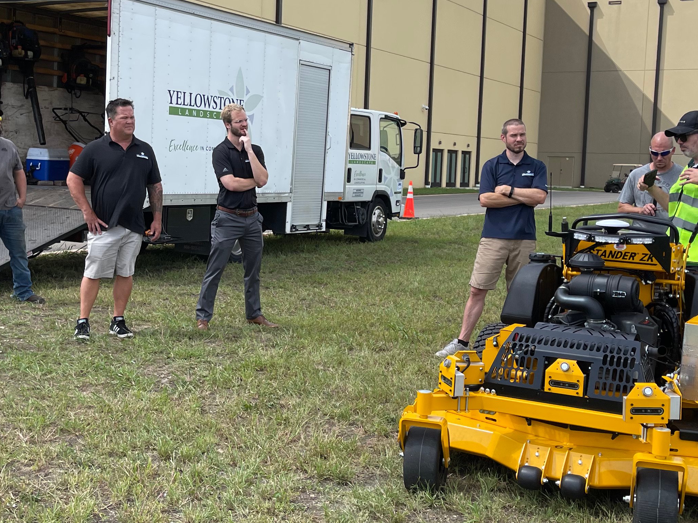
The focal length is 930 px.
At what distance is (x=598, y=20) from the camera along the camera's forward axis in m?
46.7

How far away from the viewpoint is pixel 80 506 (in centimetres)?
395

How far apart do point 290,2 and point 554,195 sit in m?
15.6

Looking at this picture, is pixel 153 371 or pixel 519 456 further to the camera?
pixel 153 371

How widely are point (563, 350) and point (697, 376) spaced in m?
0.63

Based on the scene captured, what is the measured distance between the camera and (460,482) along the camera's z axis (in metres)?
4.56

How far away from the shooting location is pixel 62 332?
7.42 meters

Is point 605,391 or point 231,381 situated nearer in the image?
point 605,391

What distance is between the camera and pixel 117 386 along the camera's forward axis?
5925 millimetres

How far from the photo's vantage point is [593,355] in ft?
13.4

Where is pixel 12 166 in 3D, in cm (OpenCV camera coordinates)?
(-316, -90, 851)

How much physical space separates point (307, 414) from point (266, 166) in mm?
7225

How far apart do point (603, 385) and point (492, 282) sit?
2.97 m

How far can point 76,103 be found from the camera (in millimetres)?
12492

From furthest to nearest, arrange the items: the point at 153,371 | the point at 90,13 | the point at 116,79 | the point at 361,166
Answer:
the point at 361,166 → the point at 90,13 → the point at 116,79 → the point at 153,371

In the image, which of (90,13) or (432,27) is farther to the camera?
(432,27)

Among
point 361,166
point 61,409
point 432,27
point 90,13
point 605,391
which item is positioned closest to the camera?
point 605,391

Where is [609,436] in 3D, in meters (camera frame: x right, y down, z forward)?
(1.11, 0.76, 4.16)

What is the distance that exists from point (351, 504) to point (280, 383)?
1993 mm

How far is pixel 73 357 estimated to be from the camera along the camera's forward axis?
21.6 ft

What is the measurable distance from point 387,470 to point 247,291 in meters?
3.62

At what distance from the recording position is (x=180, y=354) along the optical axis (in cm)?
686

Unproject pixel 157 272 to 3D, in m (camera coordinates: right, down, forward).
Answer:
(-2.36, 0.13, 11.34)
